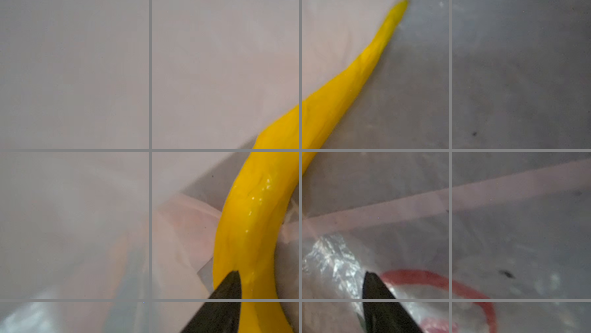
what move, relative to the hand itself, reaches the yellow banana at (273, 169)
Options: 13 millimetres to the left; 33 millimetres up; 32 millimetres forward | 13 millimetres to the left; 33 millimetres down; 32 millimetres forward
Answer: 13 millimetres to the left; 33 millimetres up; 32 millimetres forward
